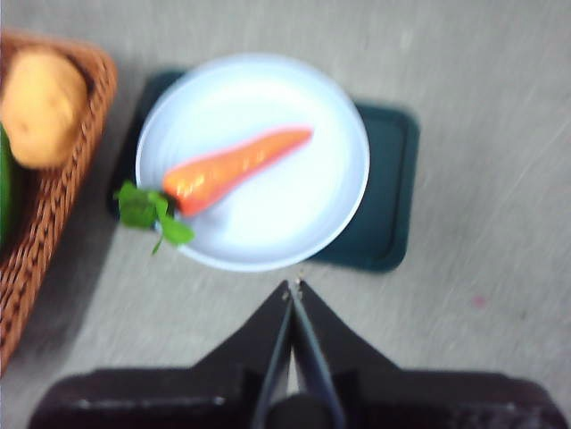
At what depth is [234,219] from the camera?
1.135ft

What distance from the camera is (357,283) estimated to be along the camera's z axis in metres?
0.339

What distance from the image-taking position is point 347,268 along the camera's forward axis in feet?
1.120

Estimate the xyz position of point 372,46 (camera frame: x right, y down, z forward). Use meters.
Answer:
(0.083, -0.173, 0.421)

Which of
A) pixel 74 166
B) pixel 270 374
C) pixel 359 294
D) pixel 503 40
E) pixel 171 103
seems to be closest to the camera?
pixel 270 374

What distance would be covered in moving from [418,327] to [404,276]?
0.042 metres

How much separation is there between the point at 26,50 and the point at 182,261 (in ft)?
0.707

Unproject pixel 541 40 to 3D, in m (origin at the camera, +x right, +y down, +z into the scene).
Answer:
(0.262, -0.182, 0.425)

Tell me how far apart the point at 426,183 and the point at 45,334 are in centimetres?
34.5

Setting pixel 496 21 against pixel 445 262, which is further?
pixel 496 21

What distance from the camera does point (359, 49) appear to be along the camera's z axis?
16.50 inches

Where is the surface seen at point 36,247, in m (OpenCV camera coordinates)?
(-0.176, 0.023, 0.278)

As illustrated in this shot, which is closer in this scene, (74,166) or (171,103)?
(74,166)

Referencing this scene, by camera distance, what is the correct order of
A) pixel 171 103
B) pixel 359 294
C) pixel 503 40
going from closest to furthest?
pixel 359 294 → pixel 171 103 → pixel 503 40

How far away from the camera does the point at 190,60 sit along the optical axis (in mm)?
410

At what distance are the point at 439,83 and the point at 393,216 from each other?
156 mm

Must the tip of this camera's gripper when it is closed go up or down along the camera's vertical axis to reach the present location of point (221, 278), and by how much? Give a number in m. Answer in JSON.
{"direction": "down", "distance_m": 0.025}

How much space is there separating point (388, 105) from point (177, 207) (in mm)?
221

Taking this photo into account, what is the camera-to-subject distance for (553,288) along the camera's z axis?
33.8 centimetres

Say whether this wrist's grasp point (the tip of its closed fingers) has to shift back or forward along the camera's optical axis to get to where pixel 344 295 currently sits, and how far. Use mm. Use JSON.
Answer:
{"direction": "forward", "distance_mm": 212}

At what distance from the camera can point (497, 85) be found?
1.333 ft

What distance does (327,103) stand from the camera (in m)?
0.366

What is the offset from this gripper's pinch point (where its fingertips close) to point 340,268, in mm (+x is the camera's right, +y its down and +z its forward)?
(40, 17, 219)

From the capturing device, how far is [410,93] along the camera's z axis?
40.2cm

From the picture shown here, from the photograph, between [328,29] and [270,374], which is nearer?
[270,374]

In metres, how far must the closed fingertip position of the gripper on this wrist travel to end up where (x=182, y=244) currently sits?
0.183

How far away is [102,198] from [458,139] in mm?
333
